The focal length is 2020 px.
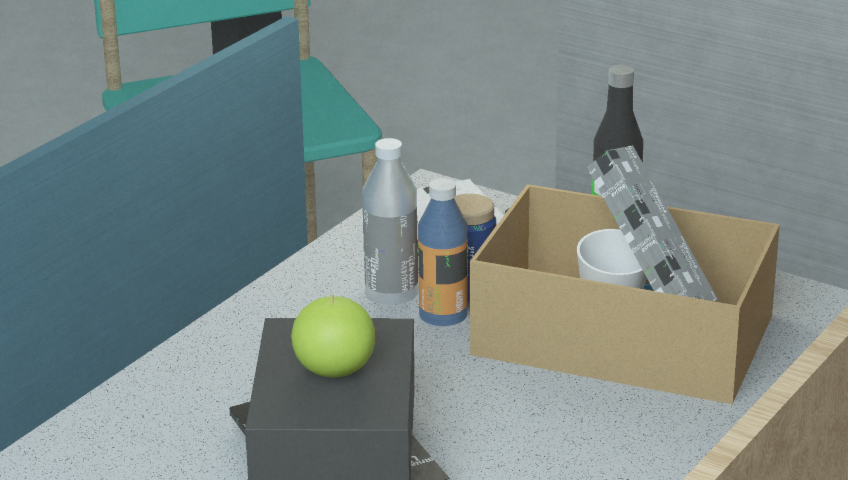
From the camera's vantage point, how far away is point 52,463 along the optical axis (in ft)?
6.855

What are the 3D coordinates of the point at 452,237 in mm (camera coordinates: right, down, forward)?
(32, -3, 2274)

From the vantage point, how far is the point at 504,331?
7.344 ft

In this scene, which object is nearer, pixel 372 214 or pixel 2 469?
pixel 2 469

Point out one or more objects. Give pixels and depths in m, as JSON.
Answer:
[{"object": "bottle", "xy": [443, 257], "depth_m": 2.284}]

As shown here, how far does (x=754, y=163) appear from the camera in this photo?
3.560 m

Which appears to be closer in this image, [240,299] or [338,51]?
[240,299]

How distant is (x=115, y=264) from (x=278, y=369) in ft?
1.809

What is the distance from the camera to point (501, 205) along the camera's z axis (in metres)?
2.592

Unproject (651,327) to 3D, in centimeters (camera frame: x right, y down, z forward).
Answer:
(24.4, 9.4, 216.8)

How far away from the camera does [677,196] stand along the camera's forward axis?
144.92 inches

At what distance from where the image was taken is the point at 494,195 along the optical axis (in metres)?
2.617

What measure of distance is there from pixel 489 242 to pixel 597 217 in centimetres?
16.8

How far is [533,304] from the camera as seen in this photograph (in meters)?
2.209

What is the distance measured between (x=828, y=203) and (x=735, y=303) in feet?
4.005

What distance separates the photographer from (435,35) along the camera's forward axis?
17.330ft

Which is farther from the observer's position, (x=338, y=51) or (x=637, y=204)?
(x=338, y=51)

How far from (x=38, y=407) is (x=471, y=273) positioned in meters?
0.602
